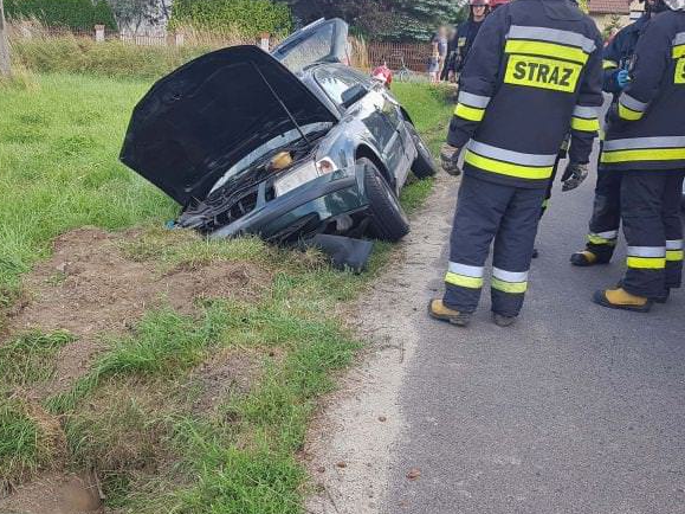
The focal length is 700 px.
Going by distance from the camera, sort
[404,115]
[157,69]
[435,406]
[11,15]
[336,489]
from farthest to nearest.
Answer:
[11,15], [157,69], [404,115], [435,406], [336,489]

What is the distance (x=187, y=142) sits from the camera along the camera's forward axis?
17.6 feet

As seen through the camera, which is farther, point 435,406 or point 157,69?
point 157,69

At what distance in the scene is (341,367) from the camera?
3.65 metres

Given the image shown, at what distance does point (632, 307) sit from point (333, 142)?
7.40 ft

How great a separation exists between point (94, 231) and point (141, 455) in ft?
9.48

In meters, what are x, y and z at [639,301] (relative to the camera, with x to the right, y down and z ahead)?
(1.89, 0.29, 4.61)

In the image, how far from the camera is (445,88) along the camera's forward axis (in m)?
16.8

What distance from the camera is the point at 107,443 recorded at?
3.19 metres

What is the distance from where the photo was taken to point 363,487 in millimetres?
2733

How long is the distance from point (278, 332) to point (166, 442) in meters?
0.95

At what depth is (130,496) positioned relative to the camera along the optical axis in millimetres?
2891

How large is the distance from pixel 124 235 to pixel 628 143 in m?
3.68

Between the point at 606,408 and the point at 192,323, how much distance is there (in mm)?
2196

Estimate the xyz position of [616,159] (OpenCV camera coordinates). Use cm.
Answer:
(174, -61, 463)

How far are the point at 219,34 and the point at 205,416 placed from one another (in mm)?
17365

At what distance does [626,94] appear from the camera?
14.6ft

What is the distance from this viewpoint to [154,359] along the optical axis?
356 centimetres

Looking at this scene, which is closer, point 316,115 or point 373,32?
point 316,115

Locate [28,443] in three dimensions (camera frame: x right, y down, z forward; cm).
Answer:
(-149, 88, 316)

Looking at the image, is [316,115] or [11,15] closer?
[316,115]

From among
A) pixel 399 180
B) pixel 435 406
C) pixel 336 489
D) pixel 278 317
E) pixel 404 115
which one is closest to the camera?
pixel 336 489

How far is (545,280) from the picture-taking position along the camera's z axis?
517cm
